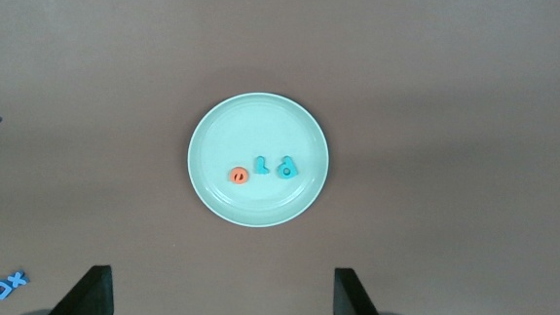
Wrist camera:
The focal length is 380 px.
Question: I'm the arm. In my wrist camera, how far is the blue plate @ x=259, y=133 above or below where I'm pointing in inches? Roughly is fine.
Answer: up: 1

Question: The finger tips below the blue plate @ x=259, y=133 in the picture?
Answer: yes

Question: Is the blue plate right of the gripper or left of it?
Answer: right

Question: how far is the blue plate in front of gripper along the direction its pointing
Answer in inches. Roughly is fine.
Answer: 15

